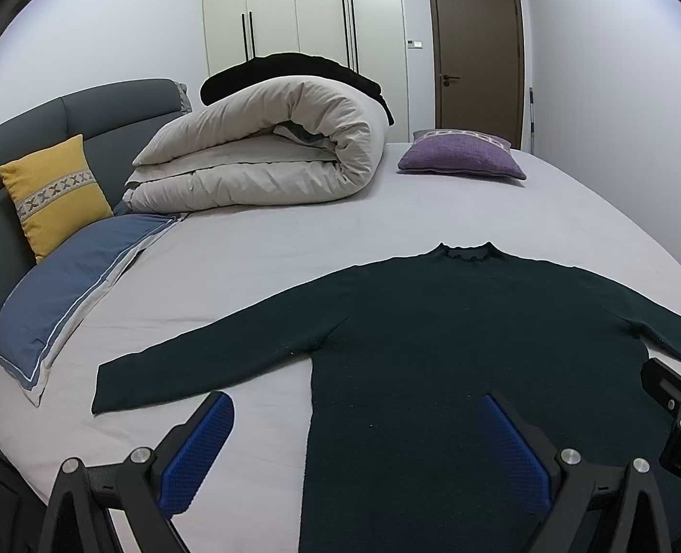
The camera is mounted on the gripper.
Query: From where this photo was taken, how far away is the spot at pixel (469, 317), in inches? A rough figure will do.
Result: 14 in
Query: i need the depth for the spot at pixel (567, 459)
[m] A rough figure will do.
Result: 0.05 m
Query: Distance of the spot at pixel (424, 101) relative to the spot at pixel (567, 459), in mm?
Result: 3026 mm
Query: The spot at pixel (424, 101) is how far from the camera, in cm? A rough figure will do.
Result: 241 cm
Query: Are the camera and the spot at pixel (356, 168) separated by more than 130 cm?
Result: no
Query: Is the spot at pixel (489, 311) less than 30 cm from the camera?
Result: no
